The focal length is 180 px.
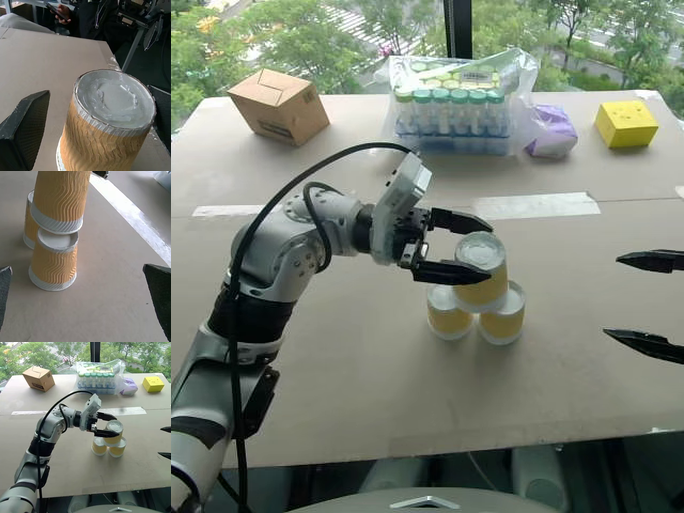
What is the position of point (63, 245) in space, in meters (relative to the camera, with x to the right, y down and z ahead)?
(-0.027, -0.013, 0.223)

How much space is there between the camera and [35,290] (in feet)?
0.847

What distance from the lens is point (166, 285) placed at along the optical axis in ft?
0.284

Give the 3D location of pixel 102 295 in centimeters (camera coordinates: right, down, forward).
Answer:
(2.4, 5.7, 27.9)

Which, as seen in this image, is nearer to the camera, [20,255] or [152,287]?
[152,287]

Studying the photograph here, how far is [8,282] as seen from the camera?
9.1 cm

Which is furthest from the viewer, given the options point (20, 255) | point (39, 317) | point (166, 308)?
point (20, 255)

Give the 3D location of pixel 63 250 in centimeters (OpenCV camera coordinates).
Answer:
(-2.6, -0.7, 21.8)

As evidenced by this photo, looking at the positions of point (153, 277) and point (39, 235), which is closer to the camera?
point (153, 277)

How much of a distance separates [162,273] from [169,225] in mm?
373

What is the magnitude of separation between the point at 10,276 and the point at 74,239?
0.460ft

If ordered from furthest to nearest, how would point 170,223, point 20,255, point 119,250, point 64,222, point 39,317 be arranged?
point 170,223 > point 119,250 > point 20,255 > point 39,317 > point 64,222

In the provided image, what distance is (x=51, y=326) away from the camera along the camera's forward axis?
9.19 inches

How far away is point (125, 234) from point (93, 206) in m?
0.096

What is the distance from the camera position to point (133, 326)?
0.261m

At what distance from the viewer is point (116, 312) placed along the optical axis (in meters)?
0.268

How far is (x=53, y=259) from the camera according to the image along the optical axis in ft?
0.740

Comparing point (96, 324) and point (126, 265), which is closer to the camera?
point (96, 324)

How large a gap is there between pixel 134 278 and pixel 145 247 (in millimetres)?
83

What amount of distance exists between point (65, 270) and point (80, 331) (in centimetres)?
8.1

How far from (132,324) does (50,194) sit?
0.662 ft

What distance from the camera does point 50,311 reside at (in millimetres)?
245

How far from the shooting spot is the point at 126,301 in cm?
28.2
